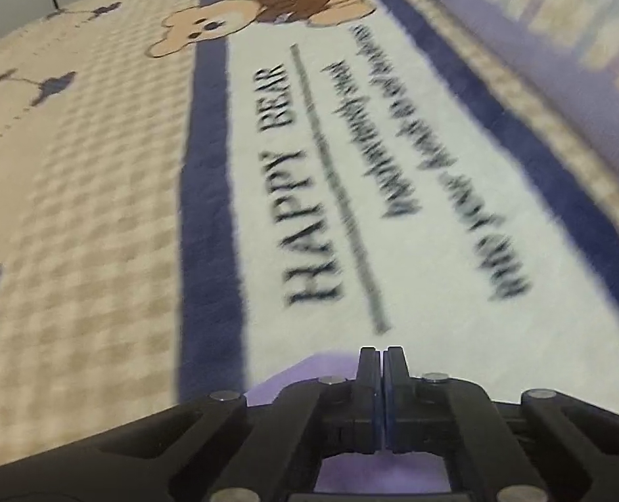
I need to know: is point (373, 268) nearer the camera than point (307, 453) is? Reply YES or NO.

NO

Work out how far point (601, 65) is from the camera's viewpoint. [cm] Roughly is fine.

Approximately 23 centimetres

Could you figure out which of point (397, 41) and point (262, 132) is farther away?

Point (397, 41)

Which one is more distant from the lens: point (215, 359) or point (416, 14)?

Point (416, 14)

